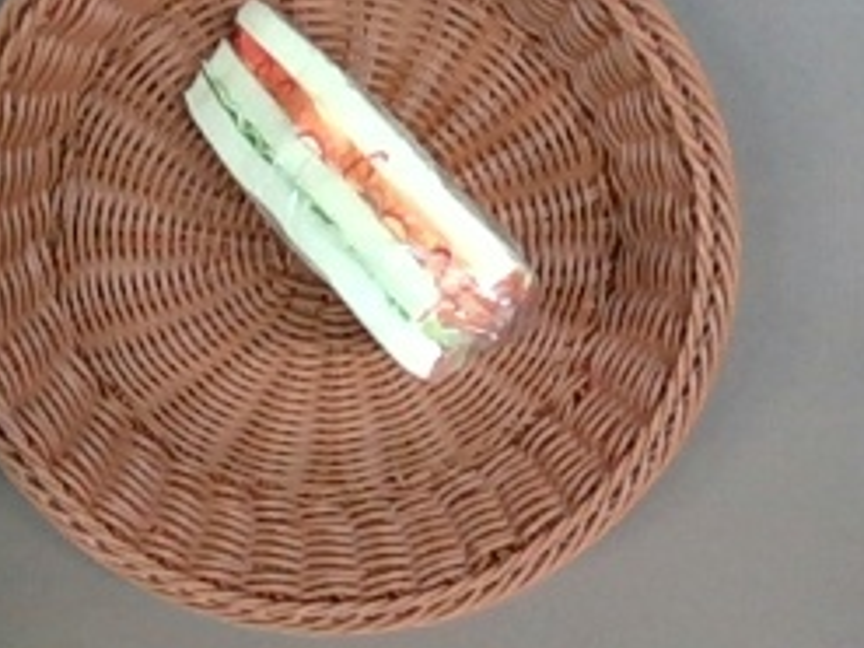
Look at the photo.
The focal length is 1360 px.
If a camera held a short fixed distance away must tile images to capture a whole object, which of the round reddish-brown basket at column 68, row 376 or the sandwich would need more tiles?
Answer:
The round reddish-brown basket.
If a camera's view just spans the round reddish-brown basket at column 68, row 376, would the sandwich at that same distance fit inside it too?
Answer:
Yes.
